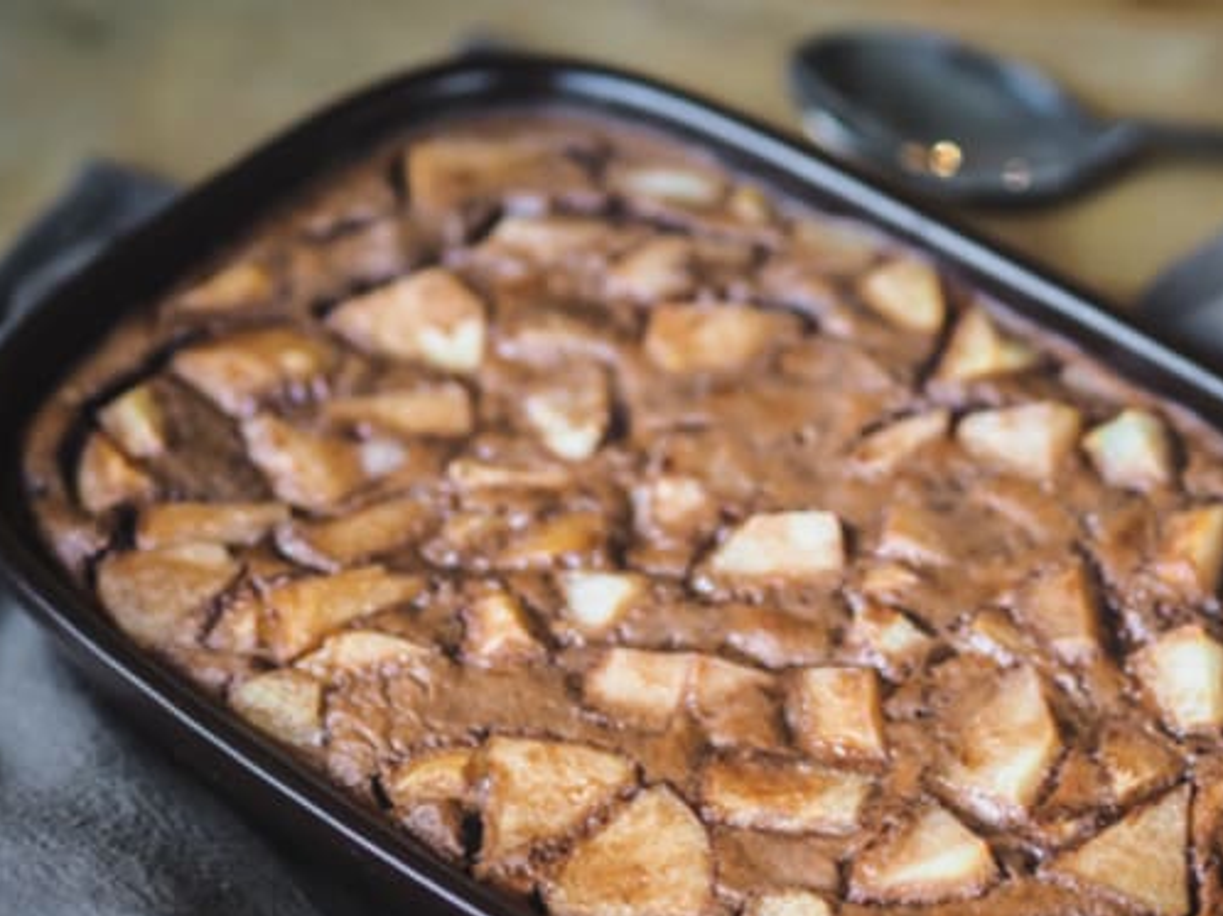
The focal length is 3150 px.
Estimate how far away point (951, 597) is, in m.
0.599
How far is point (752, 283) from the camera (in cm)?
66.5
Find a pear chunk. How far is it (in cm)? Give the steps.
Location: (782, 796)
Endpoints: (703, 789), (863, 804)
Size in pixels = sqrt((863 - 703)^2 + (804 - 789)^2) = 161 px
Real size: about 2.9 cm
Distance = focal length * real size / size in pixels = 3150 * 2.9 / 161 = 56.7 cm
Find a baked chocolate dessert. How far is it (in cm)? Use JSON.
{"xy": [725, 585], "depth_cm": 60.2}
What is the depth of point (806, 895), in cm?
54.8
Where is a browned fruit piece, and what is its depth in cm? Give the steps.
Location: (485, 170)
Endpoints: (406, 175), (580, 168)
Size in pixels = sqrt((580 - 406)^2 + (175 - 168)^2) = 174 px
Real size: about 3.8 cm
Distance = focal length * real size / size in pixels = 3150 * 3.8 / 174 = 68.8 cm
